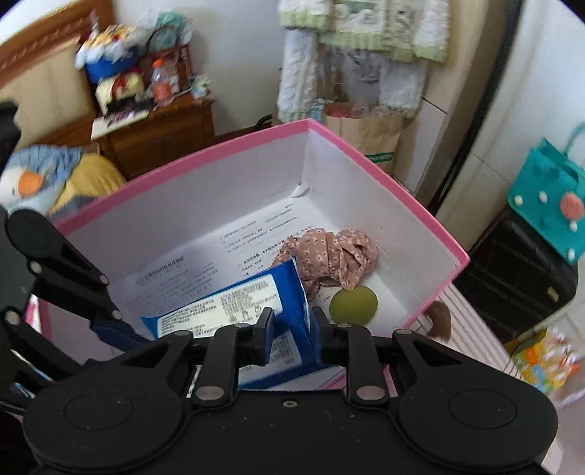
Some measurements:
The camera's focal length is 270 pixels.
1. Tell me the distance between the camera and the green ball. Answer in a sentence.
The camera depth at the green ball is 21.5 cm.
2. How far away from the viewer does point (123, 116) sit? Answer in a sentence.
The z-distance from the camera to point (123, 116) is 69.7 cm.
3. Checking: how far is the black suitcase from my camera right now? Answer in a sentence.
The camera can't see the black suitcase from here.
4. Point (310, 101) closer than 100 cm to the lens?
Yes.
